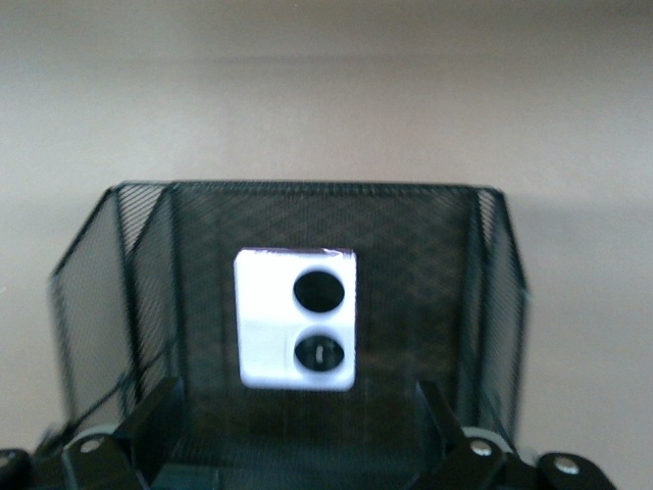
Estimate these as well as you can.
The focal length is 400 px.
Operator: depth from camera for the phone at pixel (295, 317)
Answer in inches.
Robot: 12.0 inches.
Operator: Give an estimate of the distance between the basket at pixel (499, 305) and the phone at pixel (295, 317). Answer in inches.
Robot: 5.8 inches.
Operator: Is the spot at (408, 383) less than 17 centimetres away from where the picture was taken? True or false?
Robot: False.
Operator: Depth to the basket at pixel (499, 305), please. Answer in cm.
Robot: 23.9 centimetres.
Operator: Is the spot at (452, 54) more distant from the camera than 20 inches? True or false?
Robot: False.
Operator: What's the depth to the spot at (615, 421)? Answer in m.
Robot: 0.320 metres.
